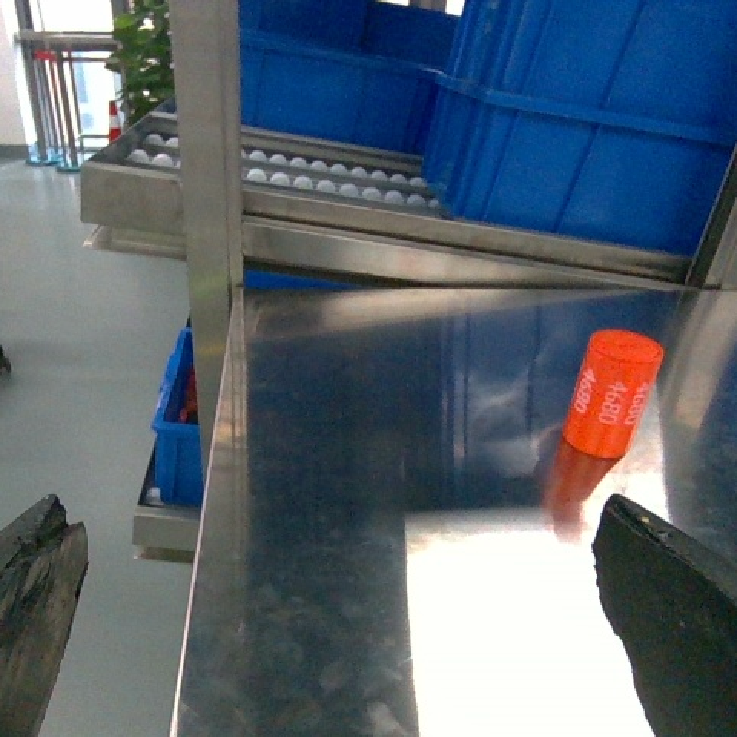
With the camera unmoved, the horizontal direction the orange capacitor must move in to be centred is left.
Compared with the orange capacitor, the blue bin near (178, 438) sits to the left in the photo.
versus the orange capacitor, the blue bin near (178, 438) in camera depth: farther
